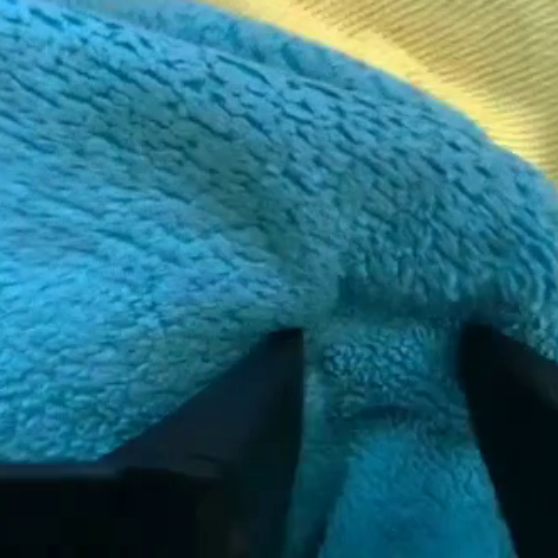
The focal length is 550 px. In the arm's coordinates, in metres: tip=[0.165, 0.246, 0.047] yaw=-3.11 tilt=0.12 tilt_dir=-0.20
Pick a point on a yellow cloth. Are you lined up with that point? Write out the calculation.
Yellow cloth: pixel (516, 36)
Where the gripper would land: (393, 348)
Gap right in the picture ≈ 0.025 m
Gap up in the picture ≈ 0.060 m
Picture right, in the arm's axes = (cos(yaw), sin(yaw)) = (cos(-3.11), sin(-3.11)) = (-1.000, -0.032)
Picture up, in the arm's axes = (-sin(yaw), cos(yaw)) = (0.032, -1.000)
Move = gap right × picture right + gap up × picture up = 0.025 × (-1.000, -0.032) + 0.060 × (0.032, -1.000) = (-0.023, -0.061) m
New position = tip + move = (0.165, 0.246) + (-0.023, -0.061) = (0.142, 0.185) m
Distance to move = √((-0.023)² + (-0.061)²) = 0.065 m
Lined up (within 0.02 m)? 0.065 ≥ 0.02, so no
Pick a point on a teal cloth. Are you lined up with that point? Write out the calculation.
Teal cloth: pixel (164, 240)
Where the gripper would land: (393, 348)
Gap right in the picture ≈ -0.038 m
Gap up in the picture ≈ 0.026 m
Picture right, in the arm's axes = (cos(yaw), sin(yaw)) = (cos(-3.11), sin(-3.11)) = (-1.000, -0.032)
Picture up, in the arm's axes = (-sin(yaw), cos(yaw)) = (0.032, -1.000)
Move = gap right × picture right + gap up × picture up = -0.038 × (-1.000, -0.032) + 0.026 × (0.032, -1.000) = (0.039, -0.025) m
New position = tip + move = (0.165, 0.246) + (0.039, -0.025) = (0.204, 0.221) m
Distance to move = √(0.039² + (-0.025)²) = 0.046 m
Lined up (within 0.02 m)? 0.046 ≥ 0.02, so no
